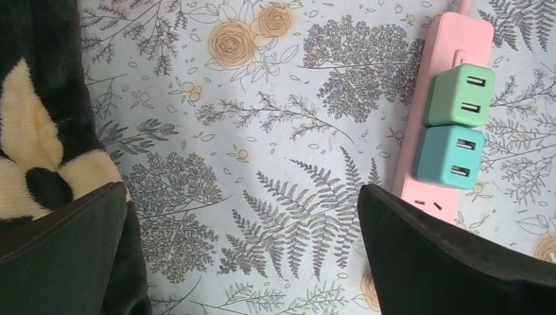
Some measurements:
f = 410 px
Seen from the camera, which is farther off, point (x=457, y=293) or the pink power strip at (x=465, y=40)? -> The pink power strip at (x=465, y=40)
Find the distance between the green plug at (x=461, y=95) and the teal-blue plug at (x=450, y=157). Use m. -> 0.042 m
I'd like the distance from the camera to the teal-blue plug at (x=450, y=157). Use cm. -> 27.4 cm
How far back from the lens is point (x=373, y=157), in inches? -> 13.6 in
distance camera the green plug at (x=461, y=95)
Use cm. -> 27.5 cm
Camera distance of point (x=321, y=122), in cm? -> 34.2 cm
